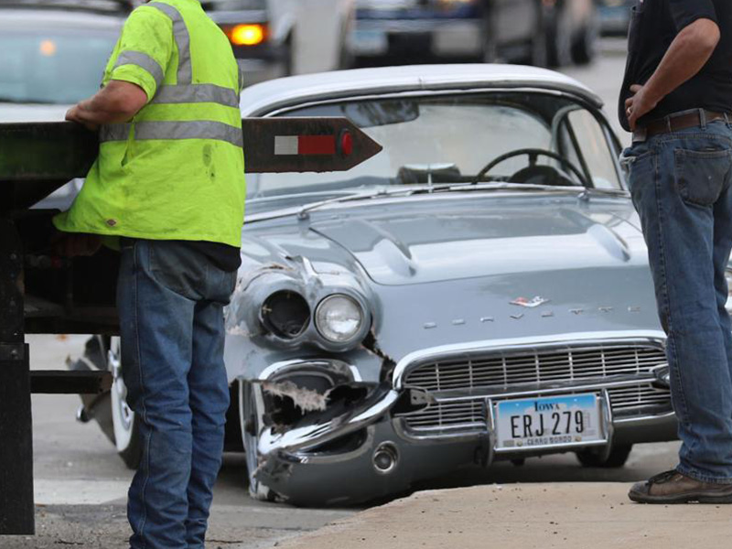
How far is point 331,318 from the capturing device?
13.0 m

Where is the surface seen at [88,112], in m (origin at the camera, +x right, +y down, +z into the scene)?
(-0.66, -0.39, 9.71)

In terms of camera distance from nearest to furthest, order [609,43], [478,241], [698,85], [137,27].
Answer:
[137,27] < [698,85] < [478,241] < [609,43]

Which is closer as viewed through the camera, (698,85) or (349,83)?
(698,85)

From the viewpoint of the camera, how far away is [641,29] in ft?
37.9

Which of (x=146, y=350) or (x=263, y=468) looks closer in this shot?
(x=146, y=350)

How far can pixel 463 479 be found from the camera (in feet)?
48.1

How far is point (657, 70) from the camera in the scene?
37.1ft

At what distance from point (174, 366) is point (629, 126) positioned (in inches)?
91.5

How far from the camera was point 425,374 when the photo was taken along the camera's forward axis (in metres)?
12.9

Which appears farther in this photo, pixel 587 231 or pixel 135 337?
pixel 587 231

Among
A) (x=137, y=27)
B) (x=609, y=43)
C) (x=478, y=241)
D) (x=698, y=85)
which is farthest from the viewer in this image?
(x=609, y=43)

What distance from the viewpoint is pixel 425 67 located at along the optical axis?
16.2 metres

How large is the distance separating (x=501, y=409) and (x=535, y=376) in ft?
0.58

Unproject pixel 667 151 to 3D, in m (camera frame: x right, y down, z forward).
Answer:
(0.85, -0.35, 11.50)

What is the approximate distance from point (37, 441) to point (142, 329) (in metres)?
7.15

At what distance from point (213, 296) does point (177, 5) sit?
756 millimetres

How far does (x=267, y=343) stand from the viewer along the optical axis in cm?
1310

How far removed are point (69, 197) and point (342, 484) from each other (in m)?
5.57

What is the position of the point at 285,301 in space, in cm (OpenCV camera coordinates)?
(-26, 9, 1315)

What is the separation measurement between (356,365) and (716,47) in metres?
1.99

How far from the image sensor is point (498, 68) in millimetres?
16082

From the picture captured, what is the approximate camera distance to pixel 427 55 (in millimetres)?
44256
